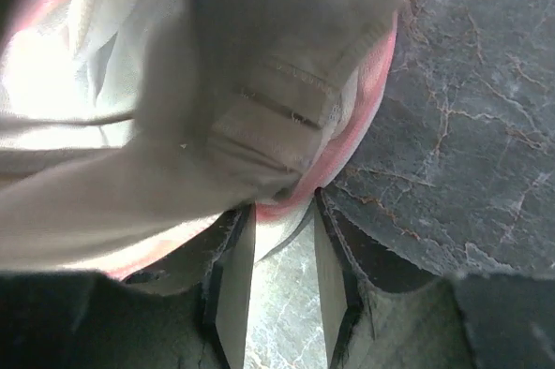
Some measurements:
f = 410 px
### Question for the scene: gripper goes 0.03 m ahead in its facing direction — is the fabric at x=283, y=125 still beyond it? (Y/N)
N

